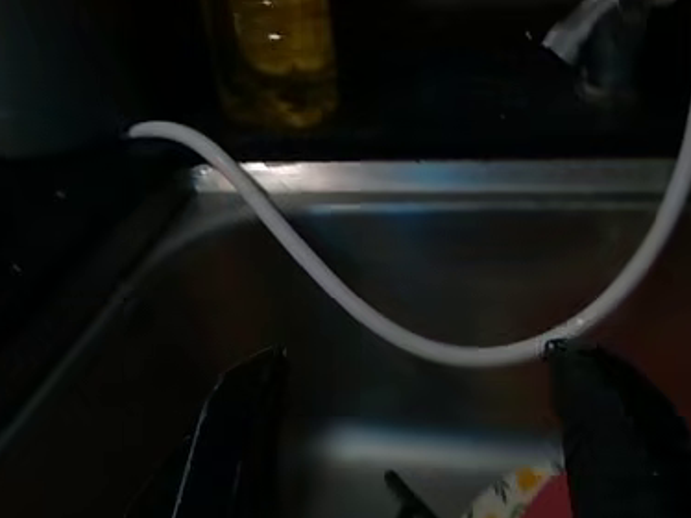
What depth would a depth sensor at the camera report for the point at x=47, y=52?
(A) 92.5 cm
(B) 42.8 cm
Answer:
B
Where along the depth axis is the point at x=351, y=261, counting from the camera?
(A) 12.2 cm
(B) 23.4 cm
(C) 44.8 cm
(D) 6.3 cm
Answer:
C
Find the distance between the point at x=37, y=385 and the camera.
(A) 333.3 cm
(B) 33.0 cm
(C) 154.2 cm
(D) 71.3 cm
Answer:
B
